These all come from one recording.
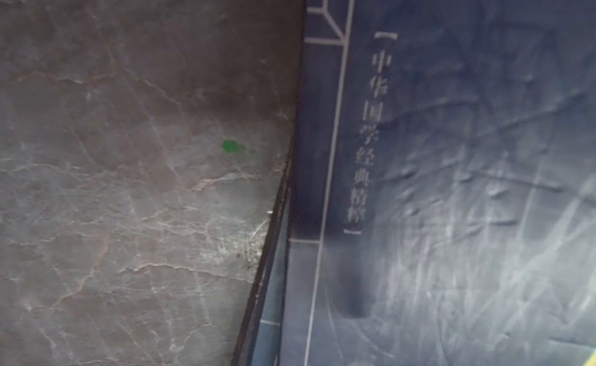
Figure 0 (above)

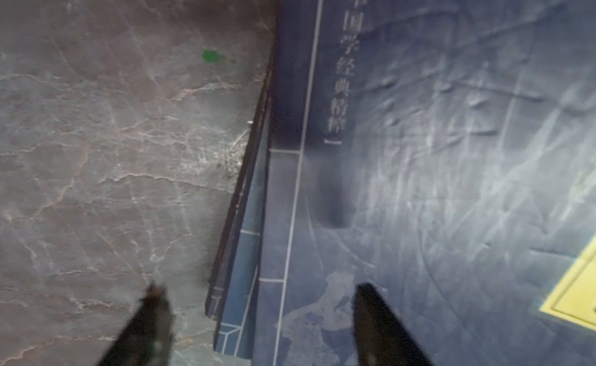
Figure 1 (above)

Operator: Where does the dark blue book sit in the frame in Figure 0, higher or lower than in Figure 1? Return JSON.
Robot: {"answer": "lower"}
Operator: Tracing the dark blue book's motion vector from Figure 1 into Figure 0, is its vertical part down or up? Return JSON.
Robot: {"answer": "down"}
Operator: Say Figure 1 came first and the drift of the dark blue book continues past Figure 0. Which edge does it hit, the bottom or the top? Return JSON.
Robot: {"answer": "the bottom"}
